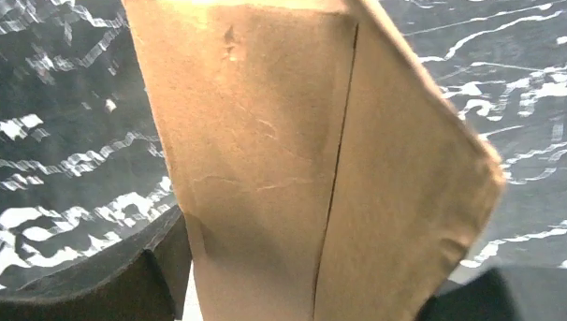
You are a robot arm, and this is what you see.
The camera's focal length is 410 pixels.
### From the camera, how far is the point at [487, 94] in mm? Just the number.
289

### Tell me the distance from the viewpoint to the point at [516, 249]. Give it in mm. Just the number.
276

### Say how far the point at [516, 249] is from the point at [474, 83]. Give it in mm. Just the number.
117

